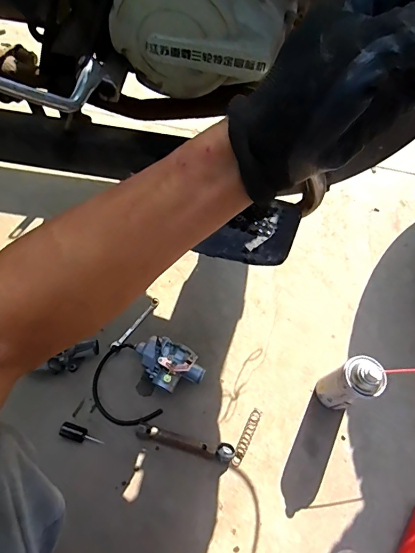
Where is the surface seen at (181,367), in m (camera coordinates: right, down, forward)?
(-0.045, 0.158, 0.664)

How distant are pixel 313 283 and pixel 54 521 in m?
0.64

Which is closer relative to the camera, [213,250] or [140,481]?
[213,250]

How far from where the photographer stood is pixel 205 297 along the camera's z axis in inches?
31.37

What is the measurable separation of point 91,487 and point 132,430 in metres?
0.11

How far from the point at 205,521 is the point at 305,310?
422mm

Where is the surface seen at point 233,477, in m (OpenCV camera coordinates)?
(0.045, 0.341, 0.653)

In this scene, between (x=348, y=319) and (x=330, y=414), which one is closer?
(x=330, y=414)

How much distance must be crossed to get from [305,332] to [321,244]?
21.3cm

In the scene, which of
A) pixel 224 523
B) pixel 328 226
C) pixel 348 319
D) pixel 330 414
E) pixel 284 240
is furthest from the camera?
pixel 328 226

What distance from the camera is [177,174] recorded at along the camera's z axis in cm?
23.6

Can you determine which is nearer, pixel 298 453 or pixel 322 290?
pixel 298 453

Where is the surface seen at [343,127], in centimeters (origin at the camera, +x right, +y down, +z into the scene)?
(7.4, -8.1, 20.7)

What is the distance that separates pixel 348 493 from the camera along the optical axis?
0.65 m

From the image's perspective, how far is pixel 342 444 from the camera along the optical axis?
0.69m

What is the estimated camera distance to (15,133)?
1.986ft

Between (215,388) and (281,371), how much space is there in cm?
13.3

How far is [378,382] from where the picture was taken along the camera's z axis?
0.57m

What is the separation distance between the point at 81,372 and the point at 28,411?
10.6cm

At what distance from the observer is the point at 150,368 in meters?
0.68

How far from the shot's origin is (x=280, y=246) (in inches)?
17.35

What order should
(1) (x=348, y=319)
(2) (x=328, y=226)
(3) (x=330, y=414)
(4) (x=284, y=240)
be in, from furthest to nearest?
1. (2) (x=328, y=226)
2. (1) (x=348, y=319)
3. (3) (x=330, y=414)
4. (4) (x=284, y=240)

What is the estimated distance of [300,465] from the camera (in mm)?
667
